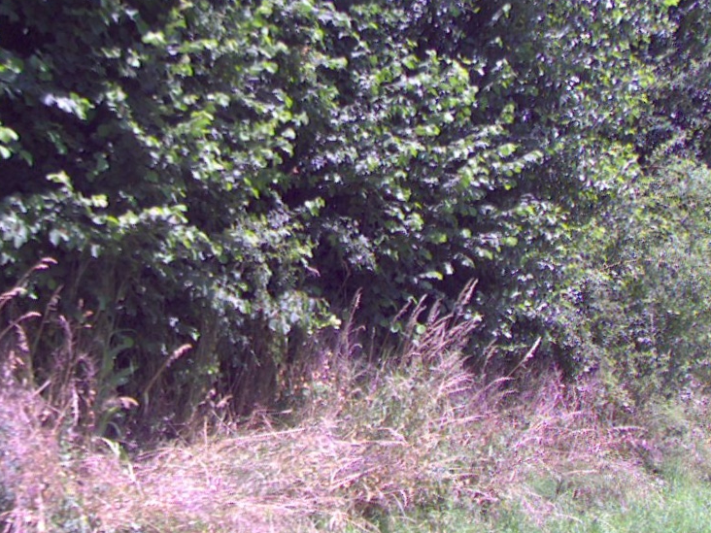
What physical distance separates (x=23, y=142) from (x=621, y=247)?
8.20 m

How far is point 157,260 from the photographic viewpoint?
559 centimetres

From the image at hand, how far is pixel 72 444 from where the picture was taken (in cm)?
512

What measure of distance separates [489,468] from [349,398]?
144 cm

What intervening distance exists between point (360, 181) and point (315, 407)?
1.73 meters

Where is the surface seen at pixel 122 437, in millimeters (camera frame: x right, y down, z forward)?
(-1487, 1048, 5985)

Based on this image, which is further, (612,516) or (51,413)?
(612,516)

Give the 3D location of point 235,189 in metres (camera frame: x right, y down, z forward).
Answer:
(-0.91, -0.55, 7.24)

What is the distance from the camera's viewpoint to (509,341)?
963 centimetres

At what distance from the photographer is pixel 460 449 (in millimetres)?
6816

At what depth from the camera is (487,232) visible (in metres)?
7.98

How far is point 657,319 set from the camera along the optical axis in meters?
10.9

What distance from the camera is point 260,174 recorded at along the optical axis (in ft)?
22.2

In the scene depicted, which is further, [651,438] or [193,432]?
[651,438]

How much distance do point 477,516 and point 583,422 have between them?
2646mm

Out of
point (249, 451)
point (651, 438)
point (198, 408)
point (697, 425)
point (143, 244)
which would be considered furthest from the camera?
point (697, 425)

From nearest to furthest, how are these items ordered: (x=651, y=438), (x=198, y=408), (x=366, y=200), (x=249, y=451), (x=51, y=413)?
(x=51, y=413) → (x=249, y=451) → (x=198, y=408) → (x=366, y=200) → (x=651, y=438)

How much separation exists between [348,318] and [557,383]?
307 cm

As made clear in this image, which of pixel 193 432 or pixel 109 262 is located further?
pixel 193 432

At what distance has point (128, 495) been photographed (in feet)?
16.7

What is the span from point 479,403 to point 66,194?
4.01m

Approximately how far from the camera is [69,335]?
543 centimetres

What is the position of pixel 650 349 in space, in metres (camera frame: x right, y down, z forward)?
(2.80, 0.80, 9.92)
